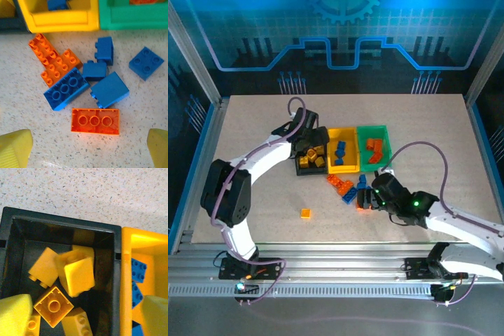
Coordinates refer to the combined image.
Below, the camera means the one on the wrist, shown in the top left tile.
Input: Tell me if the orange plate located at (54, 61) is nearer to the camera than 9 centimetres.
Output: no
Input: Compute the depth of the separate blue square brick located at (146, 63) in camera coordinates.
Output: 17.5 centimetres, roughly.
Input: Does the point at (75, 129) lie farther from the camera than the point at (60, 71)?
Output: no
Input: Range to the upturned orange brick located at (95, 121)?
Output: Roughly 18.2 centimetres from the viewpoint.
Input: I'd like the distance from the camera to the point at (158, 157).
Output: Around 7.8 centimetres.
